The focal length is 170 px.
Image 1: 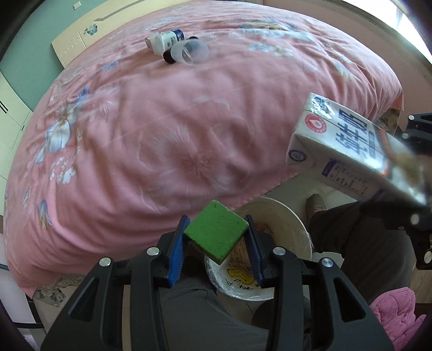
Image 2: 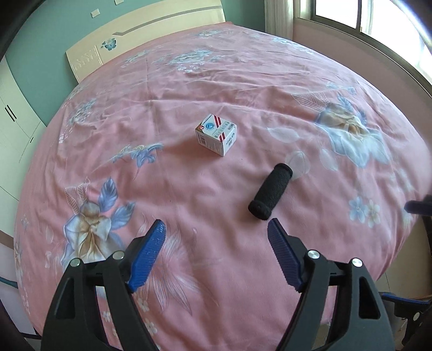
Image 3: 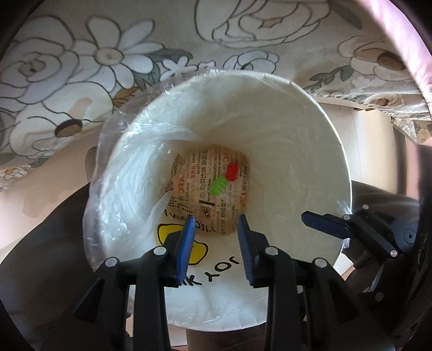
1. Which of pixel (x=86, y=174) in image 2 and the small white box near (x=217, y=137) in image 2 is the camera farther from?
Pixel (x=86, y=174) in image 2
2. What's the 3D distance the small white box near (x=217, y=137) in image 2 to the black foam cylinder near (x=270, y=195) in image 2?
0.121 m
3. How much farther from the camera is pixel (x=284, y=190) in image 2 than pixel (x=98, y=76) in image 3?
0.158 m
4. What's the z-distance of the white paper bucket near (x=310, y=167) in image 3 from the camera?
0.174 m
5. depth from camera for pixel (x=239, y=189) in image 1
0.244 m
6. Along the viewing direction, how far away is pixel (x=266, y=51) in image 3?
0.082 m
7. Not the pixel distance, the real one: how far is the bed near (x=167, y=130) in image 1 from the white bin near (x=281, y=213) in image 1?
0.331 m
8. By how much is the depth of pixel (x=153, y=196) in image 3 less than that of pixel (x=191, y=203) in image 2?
0.042 m
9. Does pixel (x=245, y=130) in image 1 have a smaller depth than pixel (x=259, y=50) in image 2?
Yep
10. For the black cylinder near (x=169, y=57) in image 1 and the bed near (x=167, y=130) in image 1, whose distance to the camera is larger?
The black cylinder
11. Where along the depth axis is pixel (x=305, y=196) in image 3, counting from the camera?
0.198 m
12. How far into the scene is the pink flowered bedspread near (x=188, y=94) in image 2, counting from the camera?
0.409 m
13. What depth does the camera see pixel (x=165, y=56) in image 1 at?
0.238 m
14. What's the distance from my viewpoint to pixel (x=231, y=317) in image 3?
0.138 m
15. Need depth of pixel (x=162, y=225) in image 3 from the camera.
0.239 m
